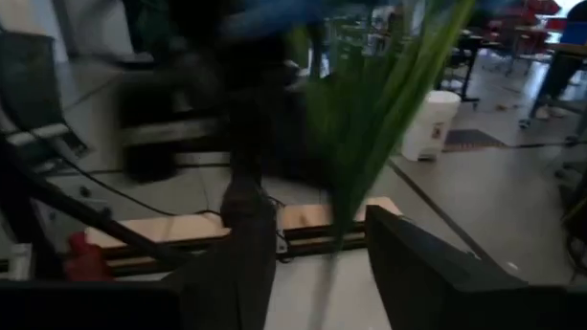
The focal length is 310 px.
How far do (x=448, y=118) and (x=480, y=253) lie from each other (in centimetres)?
138.3

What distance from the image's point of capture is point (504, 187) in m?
2.570

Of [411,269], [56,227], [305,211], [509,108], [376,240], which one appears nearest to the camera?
[411,269]

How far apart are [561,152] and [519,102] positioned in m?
1.808

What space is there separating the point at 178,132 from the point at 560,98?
4862mm

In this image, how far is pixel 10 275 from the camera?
510 mm

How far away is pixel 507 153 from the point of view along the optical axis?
3155 millimetres

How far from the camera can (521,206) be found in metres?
2.329

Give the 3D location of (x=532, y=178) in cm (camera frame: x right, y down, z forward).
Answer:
(209.7, 11.7, 270.8)

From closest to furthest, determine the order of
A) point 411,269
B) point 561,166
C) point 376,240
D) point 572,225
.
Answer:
point 411,269 < point 376,240 < point 572,225 < point 561,166

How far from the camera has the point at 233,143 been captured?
0.189 meters

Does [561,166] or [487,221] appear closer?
[487,221]

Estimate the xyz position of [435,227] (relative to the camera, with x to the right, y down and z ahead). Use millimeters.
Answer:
(951, 418, 2088)

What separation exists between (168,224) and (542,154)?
373.9cm

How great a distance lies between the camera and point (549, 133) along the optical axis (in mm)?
3641

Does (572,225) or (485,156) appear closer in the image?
(572,225)

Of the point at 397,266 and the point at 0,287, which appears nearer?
the point at 0,287

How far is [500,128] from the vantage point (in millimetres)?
3791

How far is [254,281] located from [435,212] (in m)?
2.413

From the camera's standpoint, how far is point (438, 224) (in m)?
2.110

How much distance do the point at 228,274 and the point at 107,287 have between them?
0.028 meters

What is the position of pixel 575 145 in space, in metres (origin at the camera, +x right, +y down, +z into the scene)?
(2.958, -0.201, 3.236)

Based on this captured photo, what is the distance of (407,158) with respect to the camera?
303.7 centimetres
